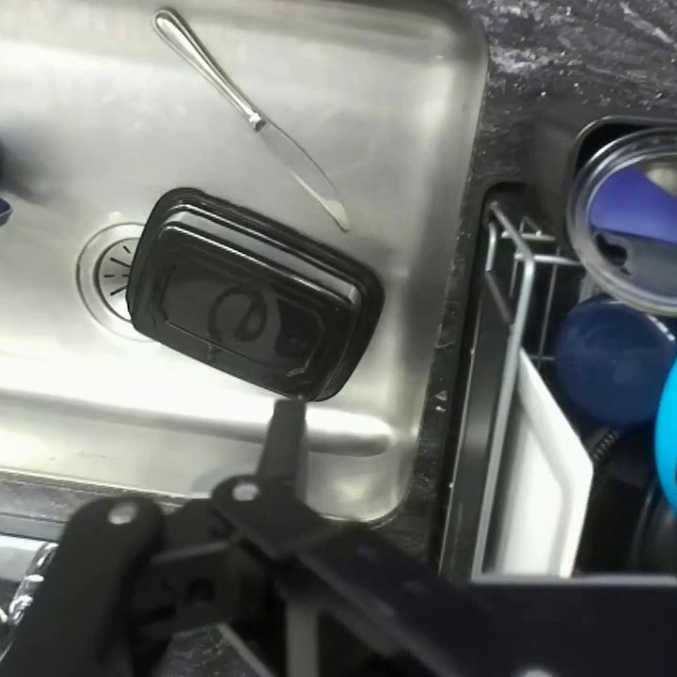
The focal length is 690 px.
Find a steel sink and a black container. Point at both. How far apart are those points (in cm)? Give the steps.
Steel sink: at (34, 67), depth ≈ 55.7 cm
Black container: at (249, 296), depth ≈ 59.1 cm
Gap across the image ≈ 24.8 cm
Depth gap = 59.1 - 55.7 = 3.4 cm
Distance = √(gap across the image² + depth gap²) = √(24.8² + 3.4²) = 25.0 cm
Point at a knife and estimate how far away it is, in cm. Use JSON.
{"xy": [255, 118], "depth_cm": 56.3}
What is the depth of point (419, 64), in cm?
54.0
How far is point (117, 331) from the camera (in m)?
0.65
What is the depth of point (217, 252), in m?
0.58
